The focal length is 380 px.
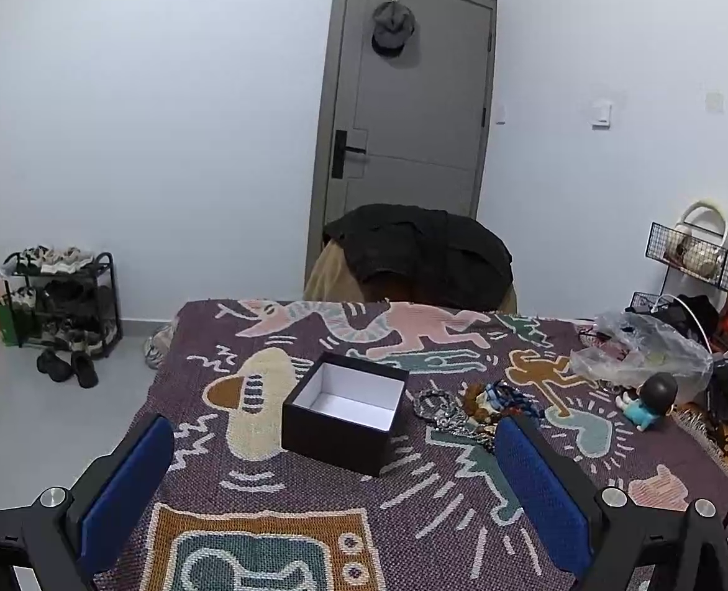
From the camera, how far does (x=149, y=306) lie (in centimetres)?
179.2

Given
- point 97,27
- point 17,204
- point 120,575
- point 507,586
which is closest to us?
point 120,575

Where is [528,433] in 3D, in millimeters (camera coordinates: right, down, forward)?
(49, 40, 100)

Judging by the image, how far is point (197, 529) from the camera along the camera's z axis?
0.243 m

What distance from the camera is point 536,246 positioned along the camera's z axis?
1.489 m

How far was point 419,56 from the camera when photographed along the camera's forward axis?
5.305ft

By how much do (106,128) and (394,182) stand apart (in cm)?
146.1

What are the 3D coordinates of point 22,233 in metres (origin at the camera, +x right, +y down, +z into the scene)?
(-1.840, -0.354, 1.436)

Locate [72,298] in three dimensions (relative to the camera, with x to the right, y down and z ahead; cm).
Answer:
(-140.8, 0.6, 146.4)

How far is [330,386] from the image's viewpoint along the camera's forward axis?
45.3 cm

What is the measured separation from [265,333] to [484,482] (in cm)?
39.1

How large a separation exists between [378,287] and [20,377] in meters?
1.762

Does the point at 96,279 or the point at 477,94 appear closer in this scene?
the point at 96,279

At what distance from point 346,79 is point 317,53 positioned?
195mm

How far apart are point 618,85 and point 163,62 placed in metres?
1.878

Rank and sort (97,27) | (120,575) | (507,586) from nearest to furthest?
(120,575) < (507,586) < (97,27)

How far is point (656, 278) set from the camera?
0.885m

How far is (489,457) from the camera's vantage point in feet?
1.240

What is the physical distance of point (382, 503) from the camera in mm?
307

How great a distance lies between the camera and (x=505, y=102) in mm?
1643

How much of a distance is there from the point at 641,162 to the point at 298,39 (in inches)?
59.38

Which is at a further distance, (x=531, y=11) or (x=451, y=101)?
(x=451, y=101)

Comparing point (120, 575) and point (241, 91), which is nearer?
point (120, 575)
